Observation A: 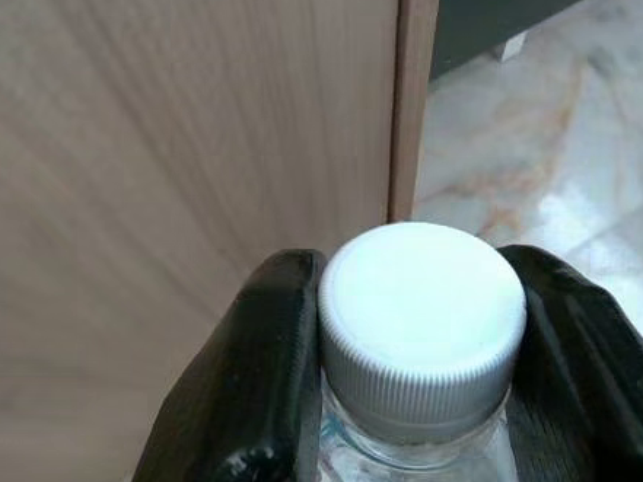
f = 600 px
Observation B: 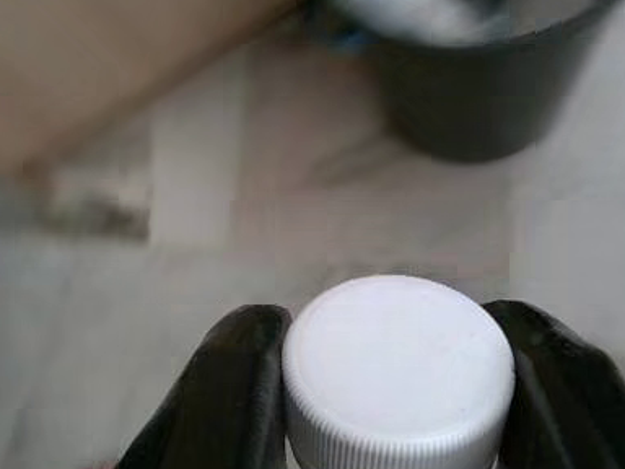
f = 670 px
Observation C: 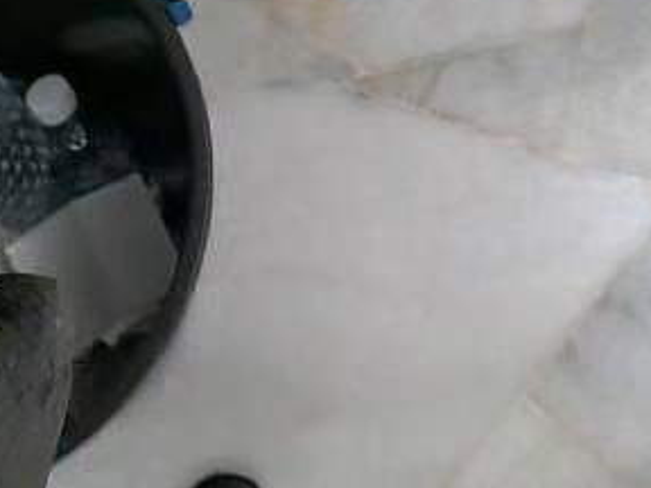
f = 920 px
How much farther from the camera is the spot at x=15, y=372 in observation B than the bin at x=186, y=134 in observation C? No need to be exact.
0.43 meters

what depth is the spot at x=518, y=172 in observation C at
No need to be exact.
0.70 meters

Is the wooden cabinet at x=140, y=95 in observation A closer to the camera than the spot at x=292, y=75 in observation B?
yes

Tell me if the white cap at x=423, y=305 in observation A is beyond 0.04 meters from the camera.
yes

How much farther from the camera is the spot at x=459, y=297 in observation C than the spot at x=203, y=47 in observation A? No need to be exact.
0.47 meters

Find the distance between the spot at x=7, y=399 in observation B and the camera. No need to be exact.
0.86 meters

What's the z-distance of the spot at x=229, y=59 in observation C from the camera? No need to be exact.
0.70 meters

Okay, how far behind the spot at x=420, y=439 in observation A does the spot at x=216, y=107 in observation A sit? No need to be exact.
0.16 meters

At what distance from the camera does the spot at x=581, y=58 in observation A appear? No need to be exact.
0.91 meters

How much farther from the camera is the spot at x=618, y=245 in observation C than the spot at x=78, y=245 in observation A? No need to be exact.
0.42 meters

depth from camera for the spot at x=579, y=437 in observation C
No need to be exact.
0.67 meters

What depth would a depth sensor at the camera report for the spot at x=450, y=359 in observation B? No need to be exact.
0.08 meters

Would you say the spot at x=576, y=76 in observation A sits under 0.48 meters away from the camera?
no

